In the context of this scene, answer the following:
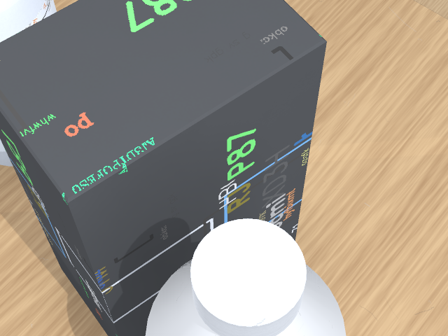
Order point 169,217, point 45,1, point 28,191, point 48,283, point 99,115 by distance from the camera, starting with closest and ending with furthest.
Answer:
1. point 99,115
2. point 169,217
3. point 28,191
4. point 45,1
5. point 48,283

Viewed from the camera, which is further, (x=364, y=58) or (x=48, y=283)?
(x=364, y=58)

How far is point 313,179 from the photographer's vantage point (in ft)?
1.38

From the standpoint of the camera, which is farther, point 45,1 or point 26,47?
point 45,1

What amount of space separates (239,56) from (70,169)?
63mm

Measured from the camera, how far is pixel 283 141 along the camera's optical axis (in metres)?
0.29

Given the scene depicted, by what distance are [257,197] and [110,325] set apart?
0.273ft

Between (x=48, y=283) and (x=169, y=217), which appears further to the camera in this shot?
(x=48, y=283)

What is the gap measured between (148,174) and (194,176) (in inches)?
0.97

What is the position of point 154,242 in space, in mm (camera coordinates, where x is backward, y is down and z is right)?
(-283, 26, -24)

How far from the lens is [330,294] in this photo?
0.846ft

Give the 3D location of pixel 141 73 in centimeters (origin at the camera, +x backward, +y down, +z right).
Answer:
(-24.8, -2.9, -2.5)

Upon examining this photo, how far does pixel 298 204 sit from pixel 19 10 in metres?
0.14

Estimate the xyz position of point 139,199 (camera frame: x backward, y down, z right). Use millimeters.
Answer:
(-252, 10, -26)

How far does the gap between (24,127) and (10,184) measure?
190 millimetres

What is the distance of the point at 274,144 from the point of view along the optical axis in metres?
0.29

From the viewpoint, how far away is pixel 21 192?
1.370 ft

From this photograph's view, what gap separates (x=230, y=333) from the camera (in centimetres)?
20.8

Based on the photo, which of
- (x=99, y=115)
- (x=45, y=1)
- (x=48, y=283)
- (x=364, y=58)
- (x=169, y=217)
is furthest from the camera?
(x=364, y=58)

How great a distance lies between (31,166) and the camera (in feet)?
0.84

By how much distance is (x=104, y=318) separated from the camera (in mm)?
340

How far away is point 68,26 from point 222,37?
0.163 feet

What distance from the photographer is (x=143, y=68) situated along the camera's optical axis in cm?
24.9
